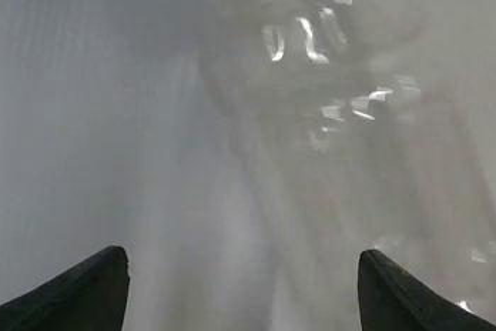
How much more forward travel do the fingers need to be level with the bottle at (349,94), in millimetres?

I'd say 84 mm.

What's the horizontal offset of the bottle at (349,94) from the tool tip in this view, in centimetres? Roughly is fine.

From here, 4 cm right.

